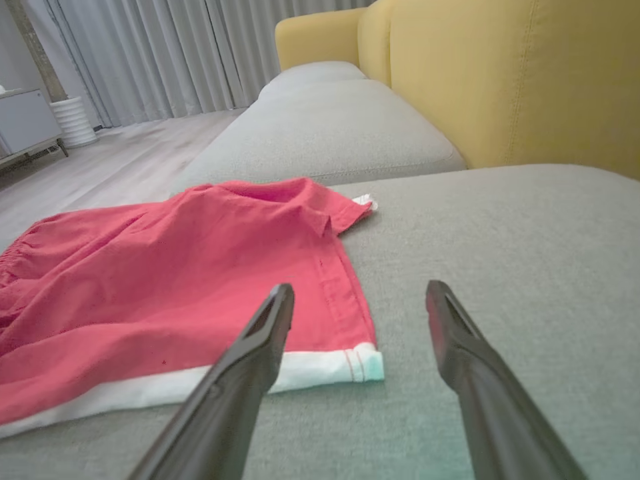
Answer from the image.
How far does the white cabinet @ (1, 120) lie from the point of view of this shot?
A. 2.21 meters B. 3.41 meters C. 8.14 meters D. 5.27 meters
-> A. 2.21 meters
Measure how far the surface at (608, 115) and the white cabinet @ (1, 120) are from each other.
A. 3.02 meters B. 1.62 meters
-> A. 3.02 meters
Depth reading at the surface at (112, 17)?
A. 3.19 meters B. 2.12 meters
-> A. 3.19 meters
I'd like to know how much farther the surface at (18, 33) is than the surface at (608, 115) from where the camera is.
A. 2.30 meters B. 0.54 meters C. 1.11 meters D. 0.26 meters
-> A. 2.30 meters
